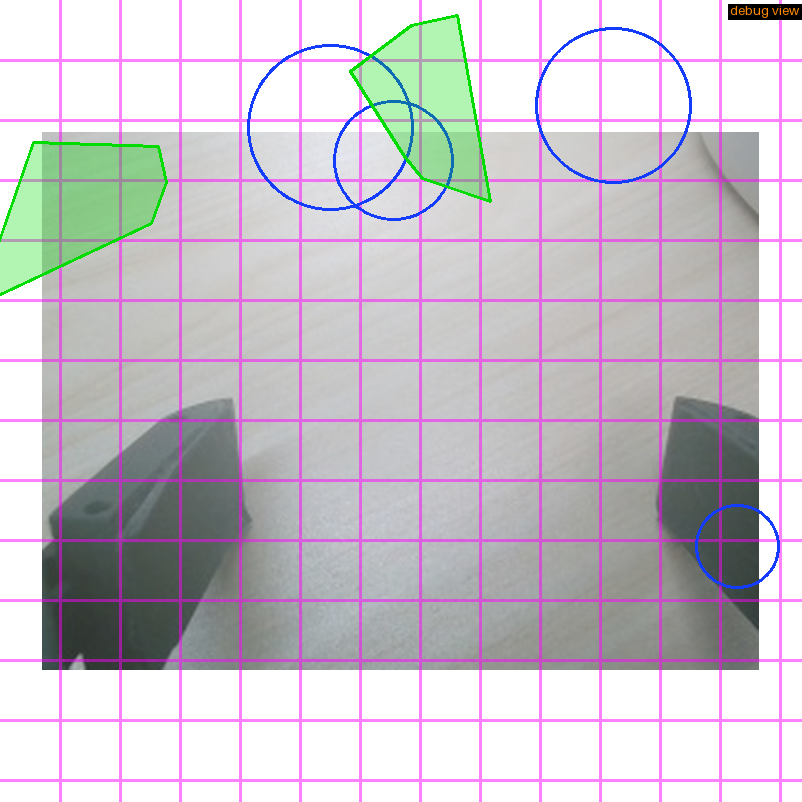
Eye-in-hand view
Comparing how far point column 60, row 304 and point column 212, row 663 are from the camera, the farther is point column 60, row 304.
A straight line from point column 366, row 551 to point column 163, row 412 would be 6.2 centimetres long.
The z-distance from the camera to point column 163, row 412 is 13.3 centimetres.
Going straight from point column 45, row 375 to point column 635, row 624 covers 15.4 centimetres.
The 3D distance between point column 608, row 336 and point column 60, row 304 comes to 15.2 centimetres.
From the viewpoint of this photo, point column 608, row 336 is 14.5 centimetres away.
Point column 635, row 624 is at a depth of 11.2 centimetres.
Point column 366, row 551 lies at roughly 11.8 centimetres from the camera.
